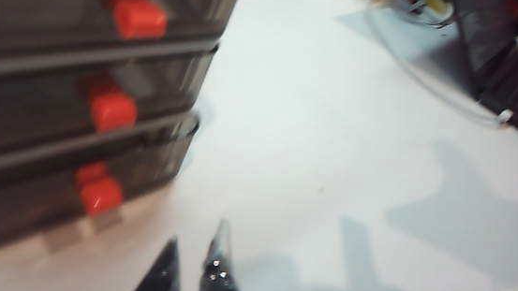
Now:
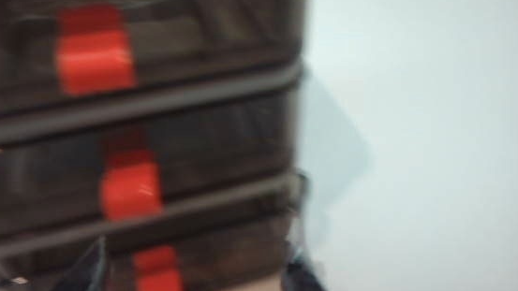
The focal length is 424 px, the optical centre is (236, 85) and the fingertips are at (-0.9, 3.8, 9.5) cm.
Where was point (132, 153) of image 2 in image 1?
[110, 88]
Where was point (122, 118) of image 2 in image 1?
[112, 61]
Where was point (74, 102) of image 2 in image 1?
[82, 46]
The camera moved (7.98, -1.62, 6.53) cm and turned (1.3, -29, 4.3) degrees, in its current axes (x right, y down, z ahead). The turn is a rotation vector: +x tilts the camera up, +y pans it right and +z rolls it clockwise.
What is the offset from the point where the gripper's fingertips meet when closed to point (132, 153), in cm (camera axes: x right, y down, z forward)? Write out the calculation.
Match in image 1: (110, 88)
Lens distortion: small
With the camera's turn undone = (110, 88) rotated by (-1.3, 29, -4.3) degrees = (330, 99)
Disparity in x = 330 - 132 = 198 px
Pixels from centre = 330 - 236 = 94 px
Depth = (focal length × move right - pixels from centre × move ahead) / disparity = (424 × 7.98 - 94 × 6.53) / 198 = (3383.52 - 613.82) / 198 = 2769.7 / 198 = 14.0 cm
Right of the camera = (x - centre x) × depth / focal length = (132 - 236) × 14.0 / 424 = -3.4 cm
Down from the camera = (y - centre y) × depth / focal length = (153 - 85) × 14.0 / 424 = 2.2 cm
From the fingertips = (right, down, depth) - fingertips = (-3.4, 2.2, 14.0) - (-0.9, 3.8, 9.5) = (-2.5, -1.6, 4.5) cm
Would the fingertips close on that exact spot? no
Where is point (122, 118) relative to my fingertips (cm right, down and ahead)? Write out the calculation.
Match in image 1: (112, 61)
Lens distortion: small
With the camera's turn undone = (112, 61) rotated by (-1.3, 29, -4.3) degrees = (330, 72)
Disparity in x = 330 - 122 = 208 px
Pixels from centre = 330 - 236 = 94 px
Depth = (focal length × move right - pixels from centre × move ahead) / disparity = (424 × 7.98 - 94 × 6.53) / 208 = (3383.52 - 613.82) / 208 = 2769.7 / 208 = 13.3 cm
Right of the camera = (x - centre x) × depth / focal length = (122 - 236) × 13.3 / 424 = -3.6 cm
Down from the camera = (y - centre y) × depth / focal length = (118 - 85) × 13.3 / 424 = 1.0 cm
From the fingertips = (right, down, depth) - fingertips = (-3.6, 1.0, 13.3) - (-0.9, 3.8, 9.5) = (-2.7, -2.8, 3.8) cm
Would the fingertips close on that exact spot? no
